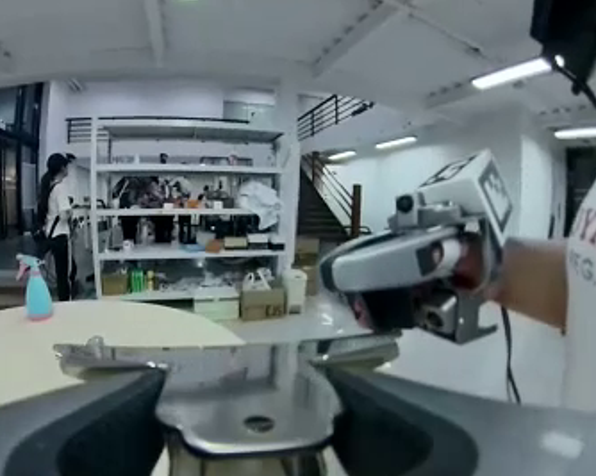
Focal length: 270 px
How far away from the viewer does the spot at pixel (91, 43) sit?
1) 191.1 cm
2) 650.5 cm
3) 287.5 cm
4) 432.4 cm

1

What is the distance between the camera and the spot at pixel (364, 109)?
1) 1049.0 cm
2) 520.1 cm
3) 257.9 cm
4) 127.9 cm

2

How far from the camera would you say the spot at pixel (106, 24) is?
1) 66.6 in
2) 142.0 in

1

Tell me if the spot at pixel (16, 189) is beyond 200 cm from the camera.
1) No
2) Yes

2

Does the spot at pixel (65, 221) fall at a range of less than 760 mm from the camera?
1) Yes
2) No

2

